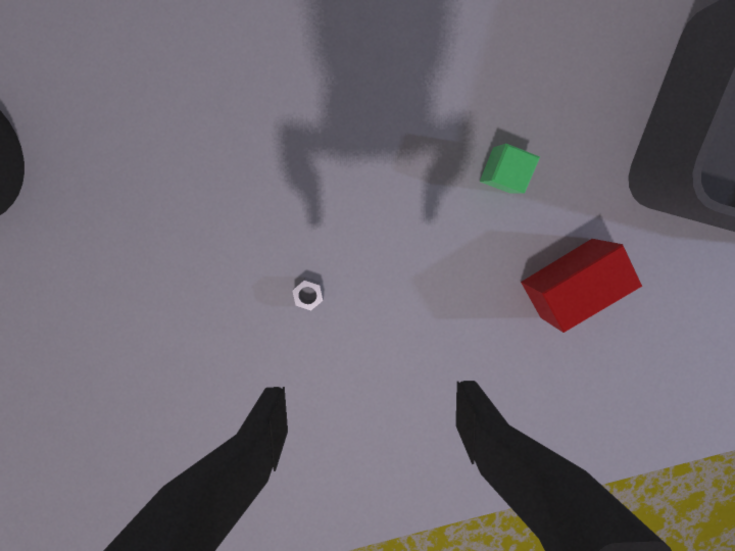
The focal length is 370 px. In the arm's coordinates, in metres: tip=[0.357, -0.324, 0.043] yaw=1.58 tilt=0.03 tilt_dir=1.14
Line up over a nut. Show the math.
Nut: at (303, 301)
Going straight down, the gripper lands at: (361, 307)
Gap right in the image: about -0.041 m
Gap up in the image: about 0.007 m
Image right, in the arm's axes = (cos(yaw), sin(yaw)) = (cos(1.58), sin(1.58)) = (-0.009, 1.000)
Image up, in the arm's axes = (-sin(yaw), cos(yaw)) = (-1.000, -0.009)
Move = gap right * image right + gap up * image up = -0.041 * (-0.009, 1.000) + 0.007 * (-1.000, -0.009) = (-0.007, -0.041) m
New position = tip + move = (0.357, -0.324) + (-0.007, -0.041) = (0.350, -0.365) m
Length of the move = sqrt((-0.007)^2 + (-0.041)^2) = 0.042 m
Lined up already (within 0.02 m)? 0.042 >= 0.02, so no
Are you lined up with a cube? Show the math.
Cube: at (509, 168)
Going straight down, the gripper lands at: (361, 307)
Gap right in the image: about 0.095 m
Gap up in the image: about 0.093 m
Image right, in the arm's axes = (cos(yaw), sin(yaw)) = (cos(1.58), sin(1.58)) = (-0.009, 1.000)
Image up, in the arm's axes = (-sin(yaw), cos(yaw)) = (-1.000, -0.009)
Move = gap right * image right + gap up * image up = 0.095 * (-0.009, 1.000) + 0.093 * (-1.000, -0.009) = (-0.094, 0.094) m
New position = tip + move = (0.357, -0.324) + (-0.094, 0.094) = (0.263, -0.230) m
Length of the move = sqrt((-0.094)^2 + 0.094^2) = 0.133 m
Lined up (within 0.02 m)? 0.133 >= 0.02, so no
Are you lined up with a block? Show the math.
Block: at (582, 284)
Going straight down, the gripper lands at: (361, 307)
Gap right in the image: about 0.144 m
Gap up in the image: about 0.020 m
Image right, in the arm's axes = (cos(yaw), sin(yaw)) = (cos(1.58), sin(1.58)) = (-0.009, 1.000)
Image up, in the arm's axes = (-sin(yaw), cos(yaw)) = (-1.000, -0.009)
Move = gap right * image right + gap up * image up = 0.144 * (-0.009, 1.000) + 0.020 * (-1.000, -0.009) = (-0.021, 0.144) m
New position = tip + move = (0.357, -0.324) + (-0.021, 0.144) = (0.336, -0.180) m
Length of the move = sqrt((-0.021)^2 + 0.144^2) = 0.146 m
Lined up (within 0.02 m)? 0.146 >= 0.02, so no
